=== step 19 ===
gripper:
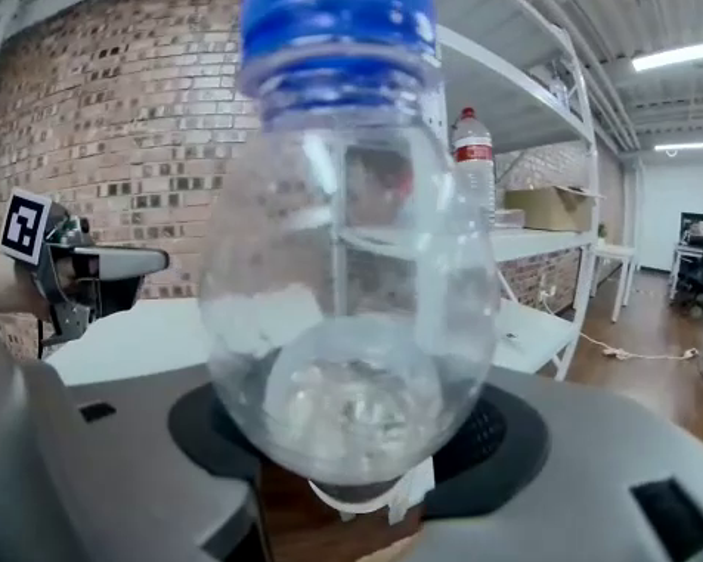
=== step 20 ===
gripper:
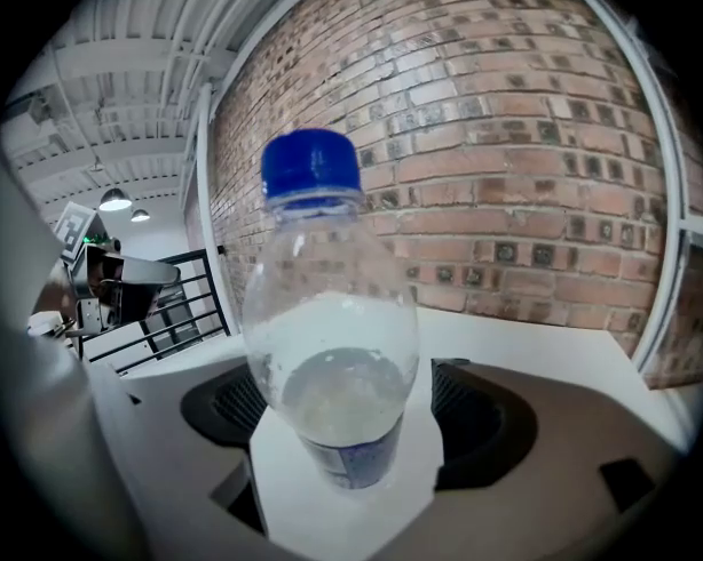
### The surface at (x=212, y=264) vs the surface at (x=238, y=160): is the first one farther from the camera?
Yes

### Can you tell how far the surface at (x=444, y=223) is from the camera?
Somewhere near 13.1 in.

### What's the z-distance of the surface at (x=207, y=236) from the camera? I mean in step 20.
44.4 in or so.

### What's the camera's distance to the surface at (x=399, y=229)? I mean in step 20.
It's about 15.7 in away.

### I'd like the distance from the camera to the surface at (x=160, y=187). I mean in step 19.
It's about 25.4 in away.

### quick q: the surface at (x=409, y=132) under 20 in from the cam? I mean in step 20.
Yes

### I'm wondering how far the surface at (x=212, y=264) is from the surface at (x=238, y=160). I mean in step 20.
Around 33.9 in, point to point.

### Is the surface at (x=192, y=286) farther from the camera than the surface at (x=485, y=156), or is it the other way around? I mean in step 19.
The surface at (x=192, y=286).

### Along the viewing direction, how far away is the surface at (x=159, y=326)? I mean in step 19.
Around 23.5 in.

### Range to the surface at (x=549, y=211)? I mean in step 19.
19.8 in or so.

